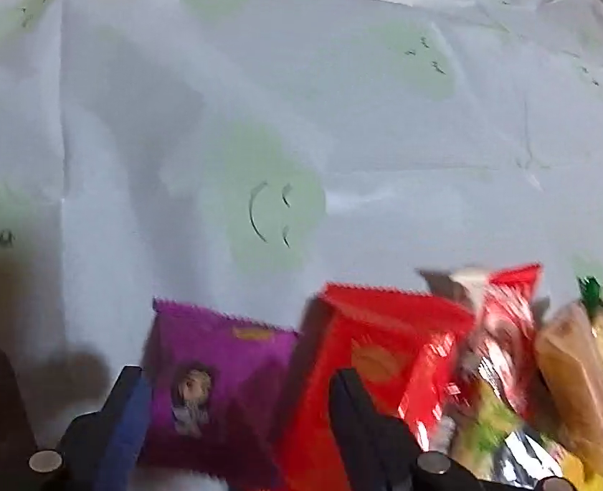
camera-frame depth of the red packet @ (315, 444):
13.8 centimetres
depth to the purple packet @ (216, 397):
14.0 centimetres
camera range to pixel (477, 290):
18.3 centimetres
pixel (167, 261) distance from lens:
16.1 centimetres
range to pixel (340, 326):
15.7 centimetres
